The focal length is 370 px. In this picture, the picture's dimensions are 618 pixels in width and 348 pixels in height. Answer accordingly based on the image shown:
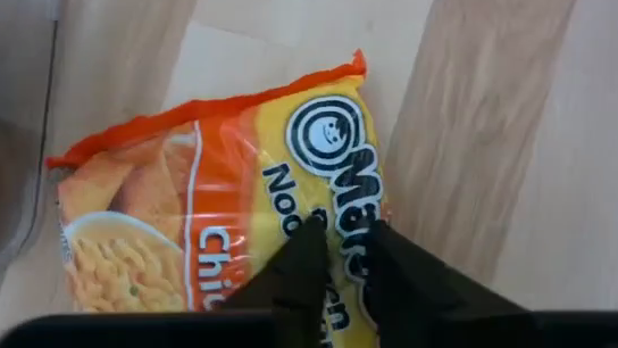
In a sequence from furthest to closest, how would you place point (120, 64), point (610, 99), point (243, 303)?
1. point (120, 64)
2. point (610, 99)
3. point (243, 303)

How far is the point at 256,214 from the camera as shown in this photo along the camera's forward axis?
96 mm

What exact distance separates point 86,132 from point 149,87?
2.7 centimetres

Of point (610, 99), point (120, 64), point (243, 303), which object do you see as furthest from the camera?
point (120, 64)

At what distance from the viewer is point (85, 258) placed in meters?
0.095

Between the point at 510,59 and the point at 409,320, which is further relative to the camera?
the point at 510,59

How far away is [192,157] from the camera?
95 millimetres

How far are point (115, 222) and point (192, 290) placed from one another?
0.027 meters

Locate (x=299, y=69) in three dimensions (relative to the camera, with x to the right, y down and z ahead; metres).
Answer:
(-0.003, -0.030, 0.106)

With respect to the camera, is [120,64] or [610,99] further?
[120,64]

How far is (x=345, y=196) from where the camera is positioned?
96mm

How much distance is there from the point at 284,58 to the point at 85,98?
67 millimetres

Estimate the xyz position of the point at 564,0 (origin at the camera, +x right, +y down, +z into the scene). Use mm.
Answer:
(65, -44, 92)

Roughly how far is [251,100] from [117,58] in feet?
0.163

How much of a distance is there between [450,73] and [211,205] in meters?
0.072

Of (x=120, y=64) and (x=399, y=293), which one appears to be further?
(x=120, y=64)

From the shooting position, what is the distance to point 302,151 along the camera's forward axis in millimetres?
96

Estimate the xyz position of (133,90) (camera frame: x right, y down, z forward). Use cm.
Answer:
(-5.5, -2.6, 11.5)

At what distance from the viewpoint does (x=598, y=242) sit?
0.322ft

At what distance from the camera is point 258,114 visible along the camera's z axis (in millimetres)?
96

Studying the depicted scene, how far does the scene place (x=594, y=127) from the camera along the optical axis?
95 mm

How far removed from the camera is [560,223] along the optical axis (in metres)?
0.099
